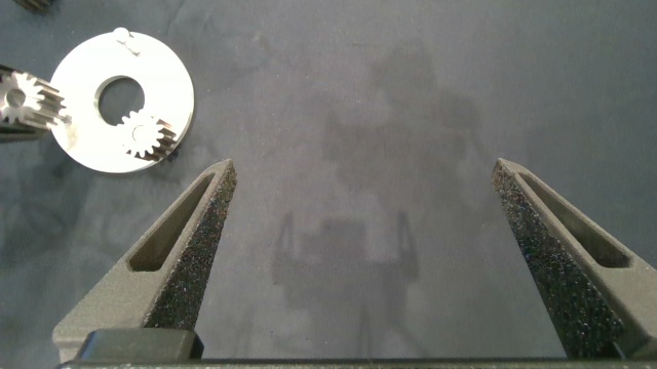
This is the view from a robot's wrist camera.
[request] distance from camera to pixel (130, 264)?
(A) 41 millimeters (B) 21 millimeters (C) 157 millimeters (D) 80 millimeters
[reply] (D) 80 millimeters
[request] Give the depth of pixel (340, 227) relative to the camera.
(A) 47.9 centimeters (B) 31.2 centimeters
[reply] (B) 31.2 centimeters
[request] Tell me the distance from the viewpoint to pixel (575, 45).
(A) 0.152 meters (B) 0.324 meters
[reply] (B) 0.324 meters
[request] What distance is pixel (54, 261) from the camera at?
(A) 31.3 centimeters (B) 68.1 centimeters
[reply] (A) 31.3 centimeters
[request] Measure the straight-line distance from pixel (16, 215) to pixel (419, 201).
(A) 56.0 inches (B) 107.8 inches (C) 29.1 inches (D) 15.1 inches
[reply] (D) 15.1 inches
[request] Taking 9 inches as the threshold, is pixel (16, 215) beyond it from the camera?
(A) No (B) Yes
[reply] (B) Yes
